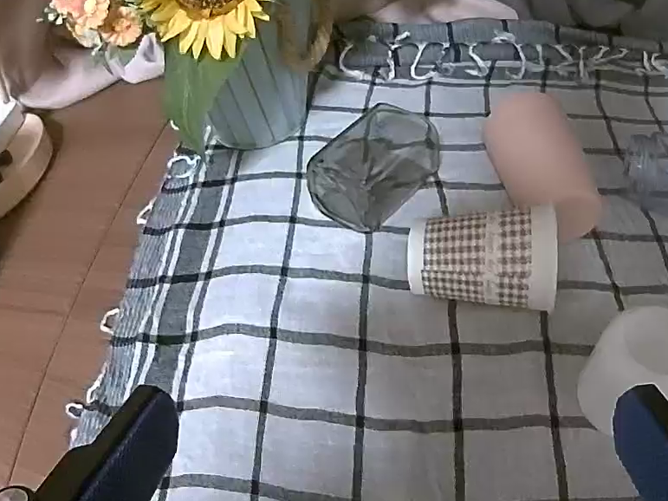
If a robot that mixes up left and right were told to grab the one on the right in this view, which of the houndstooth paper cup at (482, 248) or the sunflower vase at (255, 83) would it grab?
The sunflower vase.
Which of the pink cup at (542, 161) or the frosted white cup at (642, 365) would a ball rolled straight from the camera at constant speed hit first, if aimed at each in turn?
The frosted white cup.
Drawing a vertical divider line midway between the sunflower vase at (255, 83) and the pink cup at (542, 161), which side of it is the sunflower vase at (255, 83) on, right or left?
Left.
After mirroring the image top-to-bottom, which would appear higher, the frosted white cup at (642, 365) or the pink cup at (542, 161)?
The frosted white cup.
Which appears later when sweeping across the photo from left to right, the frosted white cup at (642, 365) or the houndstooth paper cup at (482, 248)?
The frosted white cup.
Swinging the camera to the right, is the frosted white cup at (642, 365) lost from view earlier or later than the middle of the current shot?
Later.
